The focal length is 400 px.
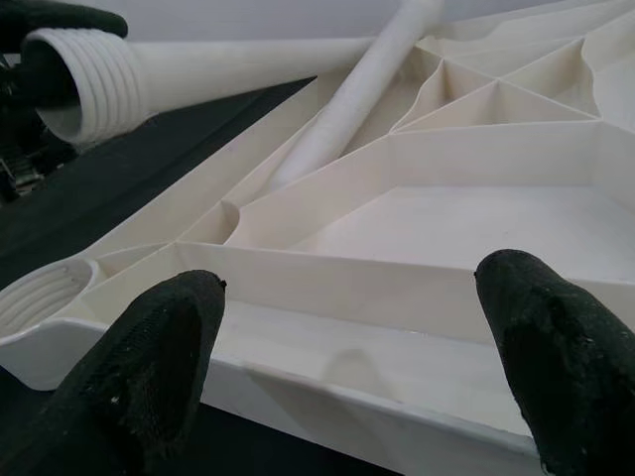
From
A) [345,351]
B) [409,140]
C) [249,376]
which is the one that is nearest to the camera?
[249,376]

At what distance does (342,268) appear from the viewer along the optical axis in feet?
0.509

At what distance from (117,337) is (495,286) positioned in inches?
3.03

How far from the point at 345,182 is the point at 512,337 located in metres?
0.146

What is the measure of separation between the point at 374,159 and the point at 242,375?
0.479 feet

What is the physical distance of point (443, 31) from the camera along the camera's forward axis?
1.362 feet

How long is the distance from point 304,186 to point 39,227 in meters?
0.300

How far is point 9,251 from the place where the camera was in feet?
1.120

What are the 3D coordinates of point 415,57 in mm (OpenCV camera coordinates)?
(88, -161, 365)

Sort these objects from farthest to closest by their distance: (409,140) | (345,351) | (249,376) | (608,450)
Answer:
(409,140)
(345,351)
(249,376)
(608,450)

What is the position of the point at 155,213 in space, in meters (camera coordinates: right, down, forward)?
(-0.090, -0.011, 0.221)

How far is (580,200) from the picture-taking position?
0.177 metres

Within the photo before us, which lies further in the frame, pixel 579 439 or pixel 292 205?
pixel 292 205

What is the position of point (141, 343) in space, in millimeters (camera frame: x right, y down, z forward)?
(-29, 18, 65)

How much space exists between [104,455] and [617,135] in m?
0.200

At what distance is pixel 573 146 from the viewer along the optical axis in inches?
7.08

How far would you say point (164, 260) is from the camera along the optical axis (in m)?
0.195

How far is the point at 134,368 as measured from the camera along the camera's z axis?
0.204 ft

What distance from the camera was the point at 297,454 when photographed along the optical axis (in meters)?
0.132

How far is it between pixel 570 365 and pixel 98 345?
7.7cm

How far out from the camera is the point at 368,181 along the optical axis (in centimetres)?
22.2

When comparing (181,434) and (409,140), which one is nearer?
(181,434)

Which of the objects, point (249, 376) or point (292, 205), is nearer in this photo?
point (249, 376)
